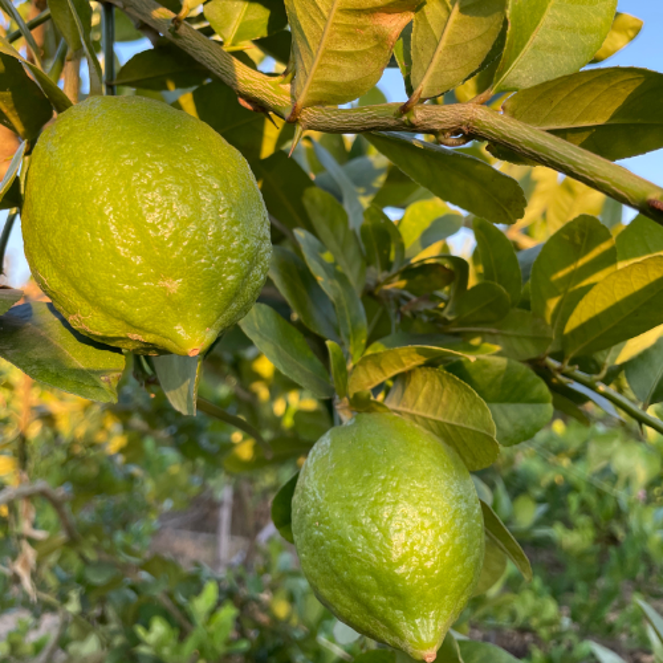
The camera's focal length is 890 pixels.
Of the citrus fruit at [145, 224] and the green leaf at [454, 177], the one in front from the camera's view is the citrus fruit.
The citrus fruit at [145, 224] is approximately 74 mm in width.
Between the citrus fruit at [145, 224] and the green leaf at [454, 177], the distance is 119 mm.
